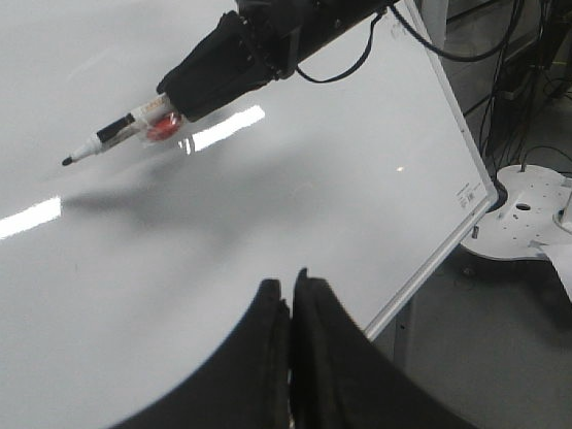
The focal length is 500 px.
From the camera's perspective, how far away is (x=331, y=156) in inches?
21.98

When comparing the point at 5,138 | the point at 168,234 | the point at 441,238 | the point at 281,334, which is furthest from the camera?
the point at 441,238

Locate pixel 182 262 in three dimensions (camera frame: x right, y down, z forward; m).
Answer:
(-0.090, 0.042, 0.443)

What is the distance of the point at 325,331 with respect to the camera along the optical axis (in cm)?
9.5

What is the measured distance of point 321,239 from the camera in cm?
54.2

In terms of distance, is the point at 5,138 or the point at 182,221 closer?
the point at 5,138

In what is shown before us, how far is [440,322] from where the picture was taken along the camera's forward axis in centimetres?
163.3

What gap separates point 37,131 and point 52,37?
0.076m

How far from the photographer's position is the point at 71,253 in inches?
15.30

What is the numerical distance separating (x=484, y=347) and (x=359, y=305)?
1131 millimetres

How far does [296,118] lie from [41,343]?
313 mm

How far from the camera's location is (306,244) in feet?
1.733

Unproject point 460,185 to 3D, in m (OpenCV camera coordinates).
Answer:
(0.262, -0.044, 0.755)

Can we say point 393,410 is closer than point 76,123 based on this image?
Yes

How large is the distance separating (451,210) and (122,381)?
513mm

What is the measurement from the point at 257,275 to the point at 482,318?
1.362m

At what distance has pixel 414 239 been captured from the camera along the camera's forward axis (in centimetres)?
65.8

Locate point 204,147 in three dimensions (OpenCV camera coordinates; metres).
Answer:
(-0.075, -0.062, 0.468)

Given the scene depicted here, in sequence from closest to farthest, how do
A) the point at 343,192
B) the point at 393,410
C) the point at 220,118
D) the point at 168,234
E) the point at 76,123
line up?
the point at 393,410
the point at 76,123
the point at 168,234
the point at 220,118
the point at 343,192

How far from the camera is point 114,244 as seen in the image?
410mm

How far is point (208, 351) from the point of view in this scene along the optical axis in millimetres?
449

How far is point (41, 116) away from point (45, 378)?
0.629 ft

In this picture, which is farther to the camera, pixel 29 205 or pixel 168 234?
pixel 168 234
